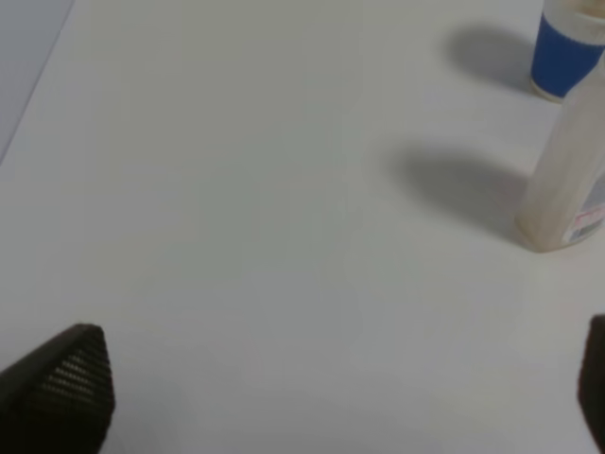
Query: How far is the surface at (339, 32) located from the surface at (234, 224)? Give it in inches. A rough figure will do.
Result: around 9 inches
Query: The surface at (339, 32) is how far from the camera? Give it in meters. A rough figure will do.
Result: around 0.54 meters
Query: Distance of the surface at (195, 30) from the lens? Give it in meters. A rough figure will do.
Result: around 0.56 meters
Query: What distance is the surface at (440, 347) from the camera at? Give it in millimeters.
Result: around 358 millimeters
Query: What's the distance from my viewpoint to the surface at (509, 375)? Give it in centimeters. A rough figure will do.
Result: around 35 centimeters
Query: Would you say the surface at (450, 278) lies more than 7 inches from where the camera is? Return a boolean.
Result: true
